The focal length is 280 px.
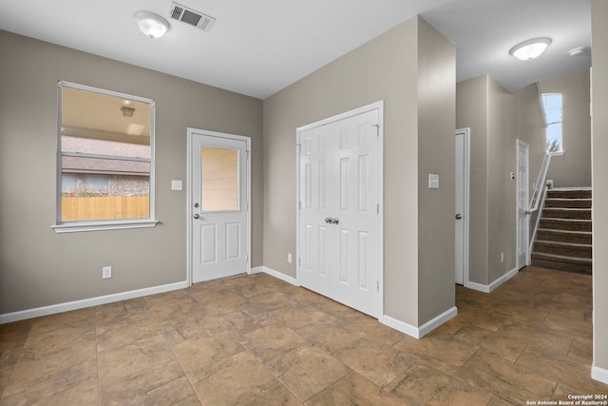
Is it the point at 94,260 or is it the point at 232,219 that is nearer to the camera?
the point at 94,260

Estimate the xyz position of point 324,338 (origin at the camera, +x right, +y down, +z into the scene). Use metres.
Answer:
(0.18, 1.16, 2.44)

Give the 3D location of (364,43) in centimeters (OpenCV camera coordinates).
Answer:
(61, -161, 287)

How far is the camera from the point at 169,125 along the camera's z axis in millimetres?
3613

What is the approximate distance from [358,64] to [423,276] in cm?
219

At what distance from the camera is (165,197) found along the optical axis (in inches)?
142

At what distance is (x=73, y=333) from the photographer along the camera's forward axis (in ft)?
8.27

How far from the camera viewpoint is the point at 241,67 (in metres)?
3.44

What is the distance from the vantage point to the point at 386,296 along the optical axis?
106 inches

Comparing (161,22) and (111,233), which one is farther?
(111,233)

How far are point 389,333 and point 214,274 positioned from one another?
8.31 feet

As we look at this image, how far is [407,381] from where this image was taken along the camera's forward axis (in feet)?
6.10

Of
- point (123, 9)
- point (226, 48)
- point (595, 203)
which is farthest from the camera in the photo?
point (226, 48)

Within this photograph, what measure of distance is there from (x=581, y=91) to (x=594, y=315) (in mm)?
7932

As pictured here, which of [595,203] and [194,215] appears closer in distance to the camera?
[595,203]

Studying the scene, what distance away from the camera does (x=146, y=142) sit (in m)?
3.47

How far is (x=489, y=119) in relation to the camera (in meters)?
3.56

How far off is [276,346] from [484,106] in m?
3.65

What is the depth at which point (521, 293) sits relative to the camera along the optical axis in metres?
3.51

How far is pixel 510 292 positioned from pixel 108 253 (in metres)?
4.85

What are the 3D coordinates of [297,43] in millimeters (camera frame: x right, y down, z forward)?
(-63, -1628, 2893)

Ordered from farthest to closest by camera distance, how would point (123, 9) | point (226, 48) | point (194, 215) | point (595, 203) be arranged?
point (194, 215), point (226, 48), point (123, 9), point (595, 203)

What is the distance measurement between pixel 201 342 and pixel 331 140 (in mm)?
2420
